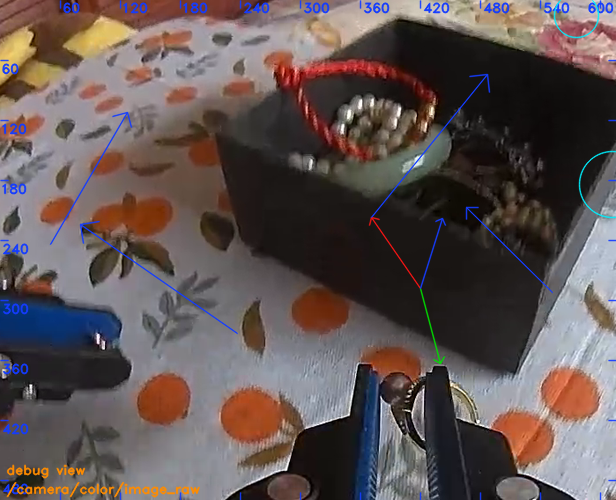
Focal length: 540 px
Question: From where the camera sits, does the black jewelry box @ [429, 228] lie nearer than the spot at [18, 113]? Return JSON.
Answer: {"estimate": true}

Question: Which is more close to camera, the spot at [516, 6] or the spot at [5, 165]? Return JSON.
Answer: {"estimate": "spot at [5, 165]"}

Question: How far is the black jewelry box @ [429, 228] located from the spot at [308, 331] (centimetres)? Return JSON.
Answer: {"estimate_cm": 6.8}

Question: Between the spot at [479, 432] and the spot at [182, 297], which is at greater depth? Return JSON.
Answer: {"estimate": "spot at [182, 297]"}

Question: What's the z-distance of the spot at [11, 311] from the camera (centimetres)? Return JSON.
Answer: {"estimate_cm": 17.1}

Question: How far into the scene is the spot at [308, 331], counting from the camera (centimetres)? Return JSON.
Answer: {"estimate_cm": 19.5}

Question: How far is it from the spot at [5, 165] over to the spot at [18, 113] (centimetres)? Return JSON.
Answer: {"estimate_cm": 7.1}

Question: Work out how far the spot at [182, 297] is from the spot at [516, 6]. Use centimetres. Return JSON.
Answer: {"estimate_cm": 112.0}

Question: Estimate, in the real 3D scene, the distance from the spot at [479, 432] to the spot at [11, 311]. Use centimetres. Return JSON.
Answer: {"estimate_cm": 15.8}

